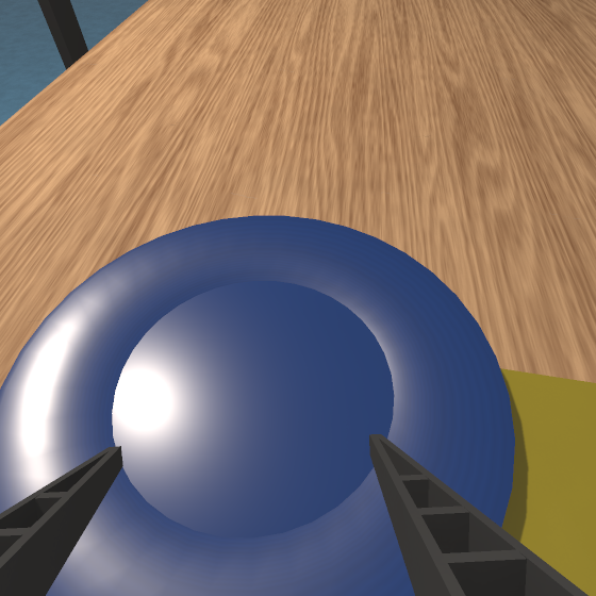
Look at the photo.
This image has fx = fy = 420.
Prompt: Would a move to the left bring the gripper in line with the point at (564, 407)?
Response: No

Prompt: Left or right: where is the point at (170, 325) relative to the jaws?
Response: Left

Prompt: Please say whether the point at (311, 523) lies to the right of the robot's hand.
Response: Yes

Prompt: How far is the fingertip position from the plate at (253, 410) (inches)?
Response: 3.3 inches

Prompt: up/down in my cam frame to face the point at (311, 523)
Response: Down

